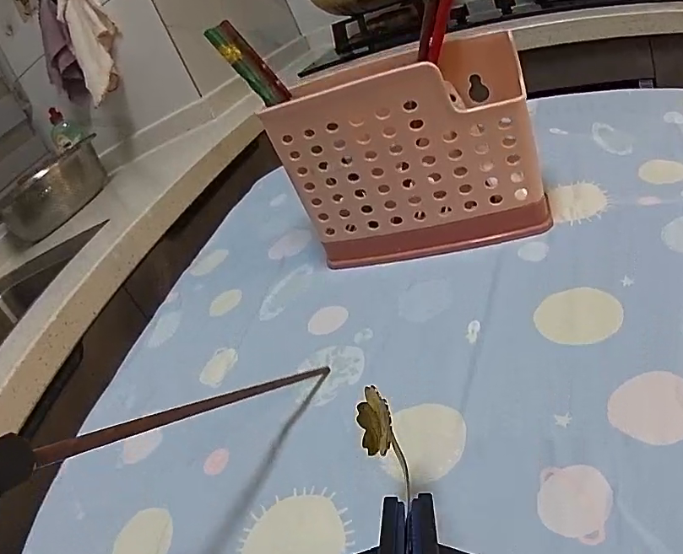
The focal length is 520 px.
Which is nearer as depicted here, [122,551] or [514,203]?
[122,551]

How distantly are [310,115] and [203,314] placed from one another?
20.5 cm

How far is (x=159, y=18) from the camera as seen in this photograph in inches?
35.43

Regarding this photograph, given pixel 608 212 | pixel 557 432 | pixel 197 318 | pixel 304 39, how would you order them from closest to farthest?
1. pixel 557 432
2. pixel 608 212
3. pixel 197 318
4. pixel 304 39

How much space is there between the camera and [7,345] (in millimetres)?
505

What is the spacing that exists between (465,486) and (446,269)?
18.0 cm

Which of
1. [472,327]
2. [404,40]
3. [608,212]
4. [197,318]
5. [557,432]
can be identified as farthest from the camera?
[404,40]

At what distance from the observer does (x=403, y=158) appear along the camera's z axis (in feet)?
1.171

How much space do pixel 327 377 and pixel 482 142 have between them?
0.613 ft

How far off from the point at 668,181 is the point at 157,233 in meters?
0.573

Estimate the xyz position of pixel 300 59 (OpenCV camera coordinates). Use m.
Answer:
(-0.120, -0.577, 1.296)

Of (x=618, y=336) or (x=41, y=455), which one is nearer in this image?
(x=41, y=455)

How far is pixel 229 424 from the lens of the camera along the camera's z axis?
0.328m

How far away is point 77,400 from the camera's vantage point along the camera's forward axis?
50.0 cm

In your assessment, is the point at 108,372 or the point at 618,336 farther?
the point at 108,372

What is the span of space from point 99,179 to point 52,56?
309 millimetres

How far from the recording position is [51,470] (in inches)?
17.59

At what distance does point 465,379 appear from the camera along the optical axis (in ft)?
0.916

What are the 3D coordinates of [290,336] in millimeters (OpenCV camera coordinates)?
(-37, 42, 378)

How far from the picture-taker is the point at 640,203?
13.77 inches

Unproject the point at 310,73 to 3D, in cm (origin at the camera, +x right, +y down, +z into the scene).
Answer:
(-7.1, -41.4, 100.6)

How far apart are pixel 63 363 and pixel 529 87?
79.8 centimetres

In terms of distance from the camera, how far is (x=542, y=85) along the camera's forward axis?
2.646ft
